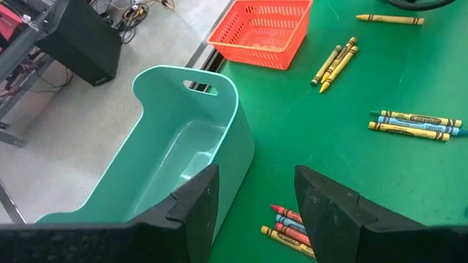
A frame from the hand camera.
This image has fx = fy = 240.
Should I advise someone starting from the blue crayon at (454, 131) to search to the right in the image for the yellow crayon at (272, 233)?
Answer:
no
Which direction, right or left, would you tug the blue crayon at (454, 131) to get it nearer the middle of the image?
Answer:
left
